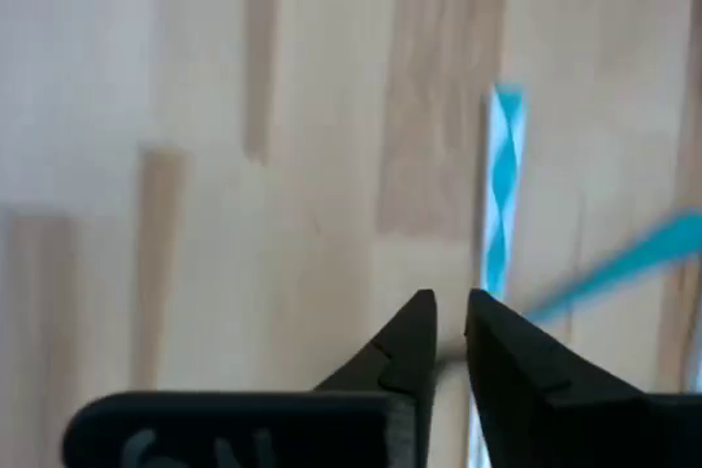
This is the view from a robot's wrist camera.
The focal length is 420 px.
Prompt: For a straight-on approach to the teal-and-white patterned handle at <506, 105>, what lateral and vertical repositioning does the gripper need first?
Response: 2.7cm to the right, then 4.5cm up

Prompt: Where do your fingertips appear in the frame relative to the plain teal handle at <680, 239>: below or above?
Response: below

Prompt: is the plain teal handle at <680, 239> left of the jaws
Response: no

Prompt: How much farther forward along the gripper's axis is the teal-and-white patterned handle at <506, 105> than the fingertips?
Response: approximately 8.2cm

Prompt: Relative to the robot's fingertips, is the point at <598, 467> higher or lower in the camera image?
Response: lower

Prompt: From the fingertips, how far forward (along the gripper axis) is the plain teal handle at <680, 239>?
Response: approximately 7.9cm

